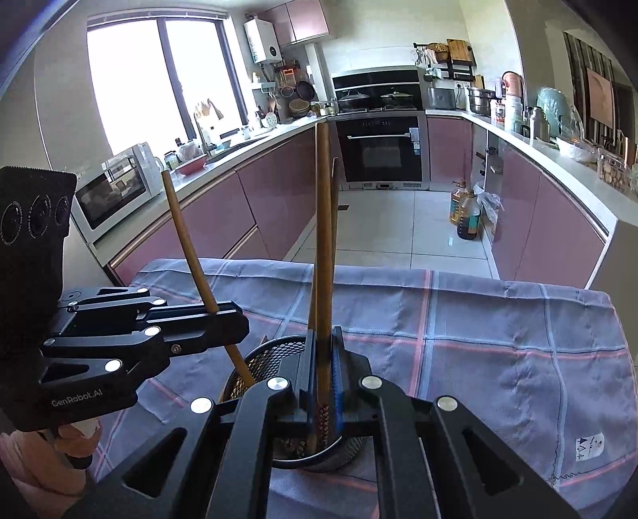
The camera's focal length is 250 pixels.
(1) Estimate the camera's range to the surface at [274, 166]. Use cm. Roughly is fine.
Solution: 133 cm.
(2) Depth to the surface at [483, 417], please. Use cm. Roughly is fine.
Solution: 15 cm.
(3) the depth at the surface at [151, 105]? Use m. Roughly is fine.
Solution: 1.02 m.
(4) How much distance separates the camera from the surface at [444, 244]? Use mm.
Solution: 1476 mm.
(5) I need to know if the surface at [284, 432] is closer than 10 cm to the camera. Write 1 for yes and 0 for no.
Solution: 1
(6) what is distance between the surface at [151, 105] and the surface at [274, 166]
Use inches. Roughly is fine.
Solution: 40 in.
